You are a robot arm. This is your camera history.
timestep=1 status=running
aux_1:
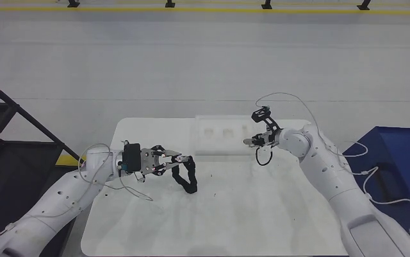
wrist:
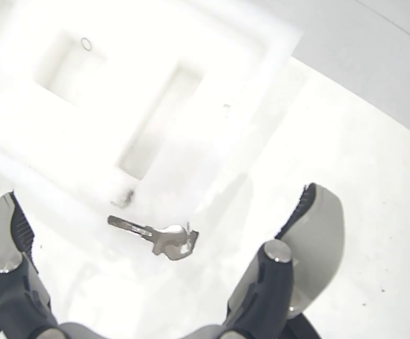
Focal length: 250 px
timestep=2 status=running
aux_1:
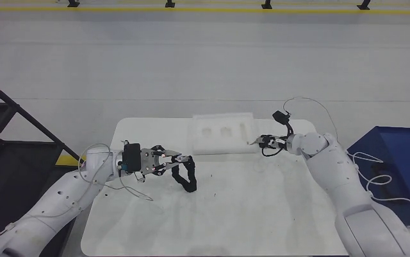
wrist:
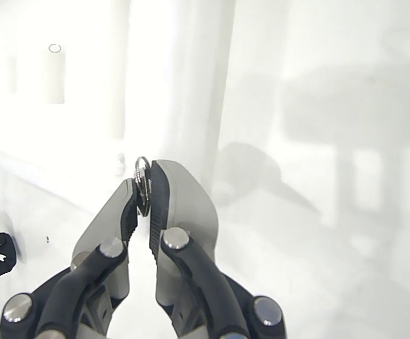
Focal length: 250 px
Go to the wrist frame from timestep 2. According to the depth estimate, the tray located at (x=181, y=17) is 5.5 inches from the camera.
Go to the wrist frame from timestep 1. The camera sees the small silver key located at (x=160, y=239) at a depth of 6.7 inches.
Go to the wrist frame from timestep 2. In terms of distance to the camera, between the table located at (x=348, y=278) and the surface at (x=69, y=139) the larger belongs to the surface at (x=69, y=139).
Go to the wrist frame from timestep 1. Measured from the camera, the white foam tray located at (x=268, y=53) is 7.6 inches away.
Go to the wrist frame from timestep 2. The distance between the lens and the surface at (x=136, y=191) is 4.5 inches.
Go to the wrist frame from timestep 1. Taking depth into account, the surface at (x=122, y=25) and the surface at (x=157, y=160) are 4.3 inches apart.
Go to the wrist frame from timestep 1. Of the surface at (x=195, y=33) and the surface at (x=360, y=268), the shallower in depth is the surface at (x=195, y=33).
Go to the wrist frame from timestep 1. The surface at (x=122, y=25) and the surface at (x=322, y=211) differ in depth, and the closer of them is the surface at (x=322, y=211).
